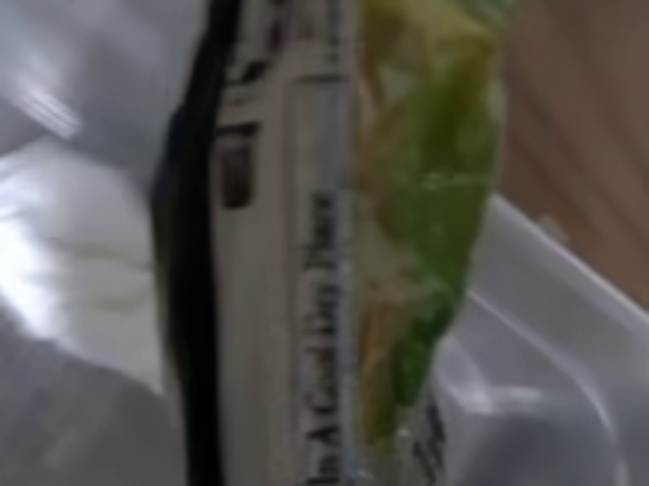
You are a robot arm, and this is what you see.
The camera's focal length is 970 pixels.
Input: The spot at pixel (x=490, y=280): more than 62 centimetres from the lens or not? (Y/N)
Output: N.
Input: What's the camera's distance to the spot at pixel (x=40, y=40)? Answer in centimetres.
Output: It's 24.6 centimetres away.
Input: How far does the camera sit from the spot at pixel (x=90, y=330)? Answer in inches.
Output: Somewhere near 9.4 inches.
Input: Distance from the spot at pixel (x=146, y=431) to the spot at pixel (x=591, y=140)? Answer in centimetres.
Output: About 17.0 centimetres, straight-line.
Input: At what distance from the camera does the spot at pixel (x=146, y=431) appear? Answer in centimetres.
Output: 24.1 centimetres from the camera.
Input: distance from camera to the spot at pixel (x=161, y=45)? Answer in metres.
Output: Looks like 0.259 metres.
